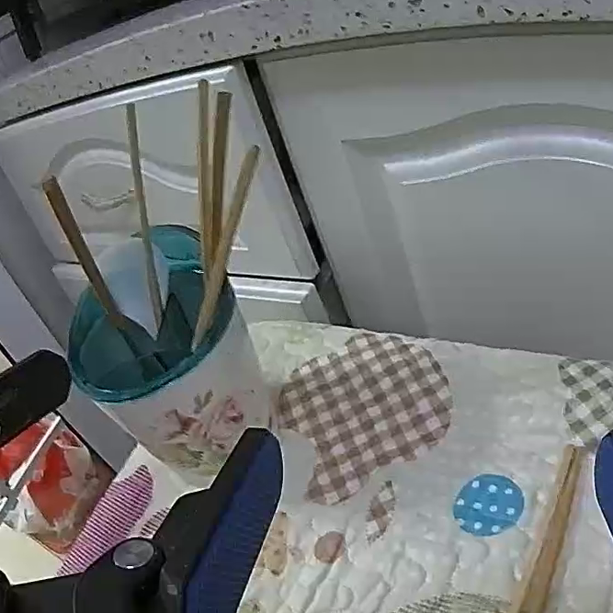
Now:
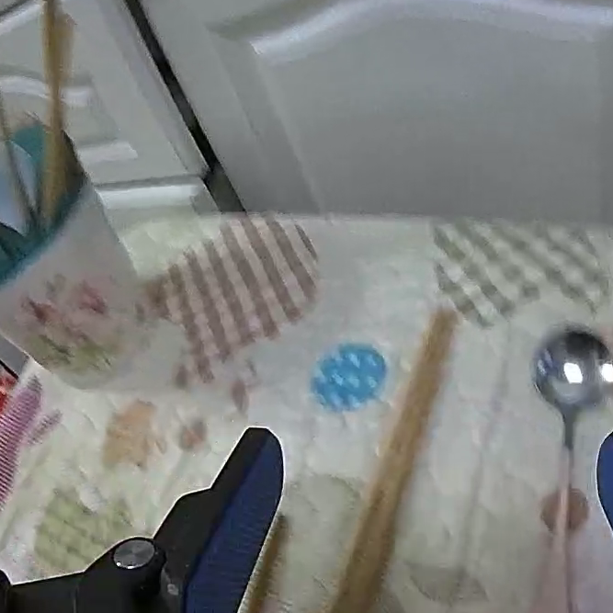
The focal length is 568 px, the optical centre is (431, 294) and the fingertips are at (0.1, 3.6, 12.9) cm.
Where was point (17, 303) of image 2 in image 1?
[162, 414]
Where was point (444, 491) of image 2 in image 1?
[578, 611]
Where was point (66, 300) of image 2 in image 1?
[210, 413]
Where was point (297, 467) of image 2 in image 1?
[441, 585]
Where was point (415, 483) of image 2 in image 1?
[553, 604]
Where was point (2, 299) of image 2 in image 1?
[143, 407]
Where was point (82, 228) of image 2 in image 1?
[230, 344]
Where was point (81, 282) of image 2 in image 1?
[226, 397]
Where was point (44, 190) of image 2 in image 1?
[198, 305]
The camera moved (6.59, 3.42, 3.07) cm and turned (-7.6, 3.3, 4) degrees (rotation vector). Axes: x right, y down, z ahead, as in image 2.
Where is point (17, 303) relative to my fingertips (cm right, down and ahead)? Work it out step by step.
Match in image 1: (162, 414)
Lens distortion: too large to triangulate
Estimated depth ≈ 25.4 cm
Right of the camera ≈ -22.9 cm
Down from the camera ≈ 0.5 cm
Offset = (right, down, depth) − fingertips = (-22.9, 0.5, 25.4) − (0.1, 3.6, 12.9) = (-23.0, -3.1, 12.5) cm
Between the fingers? no
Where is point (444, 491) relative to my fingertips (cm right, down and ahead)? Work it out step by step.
Match in image 1: (578, 611)
Lens distortion: too large to triangulate
Estimated depth ≈ 25.1 cm
Right of the camera ≈ 0.6 cm
Down from the camera ≈ 9.1 cm
Offset = (right, down, depth) − fingertips = (0.6, 9.1, 25.1) − (0.1, 3.6, 12.9) = (0.5, 5.5, 12.2) cm
Between the fingers? no
